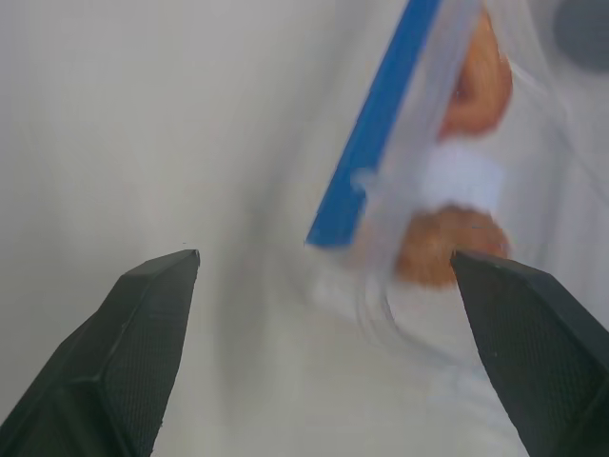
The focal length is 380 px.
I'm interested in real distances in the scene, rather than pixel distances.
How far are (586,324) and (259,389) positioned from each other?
0.104 meters

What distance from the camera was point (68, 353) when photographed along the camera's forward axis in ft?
0.193

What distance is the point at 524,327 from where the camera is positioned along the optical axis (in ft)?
0.233

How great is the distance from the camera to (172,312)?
0.263 feet

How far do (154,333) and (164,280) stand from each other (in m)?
0.011

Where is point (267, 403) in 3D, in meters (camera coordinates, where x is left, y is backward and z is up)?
(0.013, -0.133, -0.062)

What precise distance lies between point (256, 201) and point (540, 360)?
0.352ft

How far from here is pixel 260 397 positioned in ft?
0.436

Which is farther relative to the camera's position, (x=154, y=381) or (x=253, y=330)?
(x=253, y=330)

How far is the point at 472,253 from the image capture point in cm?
9.3

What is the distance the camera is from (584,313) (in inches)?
2.50

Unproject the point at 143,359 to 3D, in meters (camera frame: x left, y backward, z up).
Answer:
(0.029, -0.067, -0.023)

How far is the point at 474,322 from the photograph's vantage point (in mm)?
87

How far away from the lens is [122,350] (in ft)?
0.201

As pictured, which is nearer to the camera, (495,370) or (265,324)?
(495,370)

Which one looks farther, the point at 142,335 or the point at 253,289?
the point at 253,289

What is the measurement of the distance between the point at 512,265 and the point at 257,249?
90mm

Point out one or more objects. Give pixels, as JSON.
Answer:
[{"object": "blue clip", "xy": [381, 143]}]
